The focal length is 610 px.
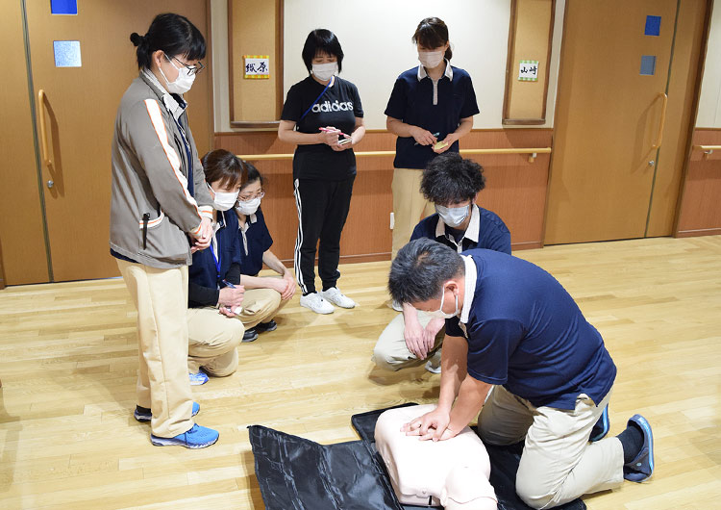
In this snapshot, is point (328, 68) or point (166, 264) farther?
point (328, 68)

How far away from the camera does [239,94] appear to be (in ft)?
12.5

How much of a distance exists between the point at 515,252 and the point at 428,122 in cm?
168

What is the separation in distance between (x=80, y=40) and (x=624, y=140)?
4008mm

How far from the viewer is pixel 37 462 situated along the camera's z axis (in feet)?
6.97

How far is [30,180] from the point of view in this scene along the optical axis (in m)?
3.61

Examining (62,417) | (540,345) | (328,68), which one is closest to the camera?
(540,345)

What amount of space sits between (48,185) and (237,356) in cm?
177

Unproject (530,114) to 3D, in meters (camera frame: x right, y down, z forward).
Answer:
(1.26, -1.05, 4.57)

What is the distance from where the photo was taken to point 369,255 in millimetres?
4418

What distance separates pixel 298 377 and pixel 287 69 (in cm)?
205

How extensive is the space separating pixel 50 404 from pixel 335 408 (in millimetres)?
1155

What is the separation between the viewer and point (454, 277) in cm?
171

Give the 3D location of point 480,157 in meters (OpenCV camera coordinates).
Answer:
(0.88, -0.72, 4.51)

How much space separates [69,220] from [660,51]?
452cm

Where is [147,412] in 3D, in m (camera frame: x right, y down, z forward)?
(-0.82, 0.60, 2.36)

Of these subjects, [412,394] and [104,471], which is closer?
[104,471]

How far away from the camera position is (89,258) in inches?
151

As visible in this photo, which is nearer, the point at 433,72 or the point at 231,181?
the point at 231,181

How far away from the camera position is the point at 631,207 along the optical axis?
5.14 m

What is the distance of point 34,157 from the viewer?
11.8 feet

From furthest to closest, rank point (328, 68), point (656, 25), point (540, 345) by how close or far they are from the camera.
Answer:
point (656, 25) → point (328, 68) → point (540, 345)

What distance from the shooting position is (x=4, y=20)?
336 cm
